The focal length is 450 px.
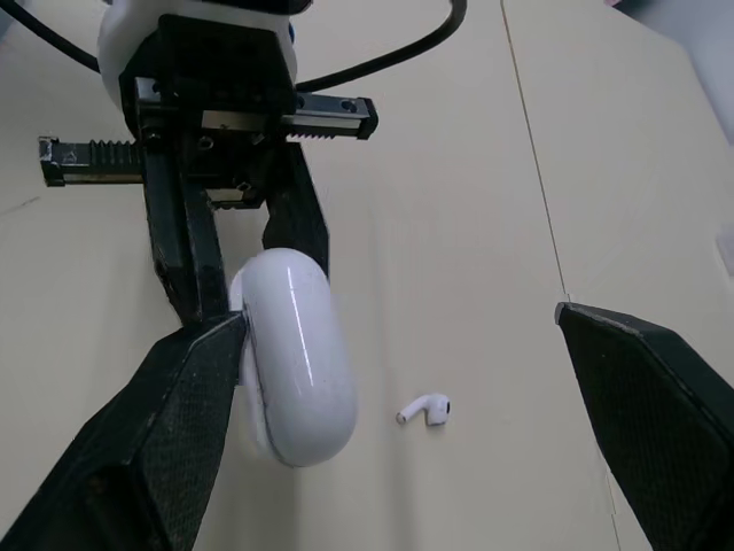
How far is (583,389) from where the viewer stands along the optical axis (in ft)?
0.309

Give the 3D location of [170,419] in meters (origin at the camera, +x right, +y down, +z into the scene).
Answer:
(-0.028, 0.020, 0.064)

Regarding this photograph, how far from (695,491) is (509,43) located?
1.768 feet

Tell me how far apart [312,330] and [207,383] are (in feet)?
0.096

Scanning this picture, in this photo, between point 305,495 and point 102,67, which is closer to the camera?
point 102,67

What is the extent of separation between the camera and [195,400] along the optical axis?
7.2cm

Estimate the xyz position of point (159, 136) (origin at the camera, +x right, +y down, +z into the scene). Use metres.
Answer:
(-0.061, -0.042, 0.130)

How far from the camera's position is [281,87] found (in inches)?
5.51

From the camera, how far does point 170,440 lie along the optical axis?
6.4cm

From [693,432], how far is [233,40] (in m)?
0.142

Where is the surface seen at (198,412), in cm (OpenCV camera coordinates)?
(-2.8, 2.2, 7.3)

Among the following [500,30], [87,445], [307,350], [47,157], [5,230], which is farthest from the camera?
[500,30]

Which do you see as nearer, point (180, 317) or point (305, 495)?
point (180, 317)

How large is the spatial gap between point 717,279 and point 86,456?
0.586 metres

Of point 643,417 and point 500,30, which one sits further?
point 500,30

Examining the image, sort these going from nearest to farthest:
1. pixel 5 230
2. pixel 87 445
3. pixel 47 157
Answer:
pixel 87 445 → pixel 47 157 → pixel 5 230

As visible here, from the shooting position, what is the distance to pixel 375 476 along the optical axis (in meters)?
0.226

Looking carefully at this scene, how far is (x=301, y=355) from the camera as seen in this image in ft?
0.318

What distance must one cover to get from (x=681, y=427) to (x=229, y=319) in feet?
0.256

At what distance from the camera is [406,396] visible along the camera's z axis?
253mm

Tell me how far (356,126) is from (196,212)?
6.9 centimetres

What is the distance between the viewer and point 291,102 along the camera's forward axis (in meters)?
0.141

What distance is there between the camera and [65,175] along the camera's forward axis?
0.435 ft
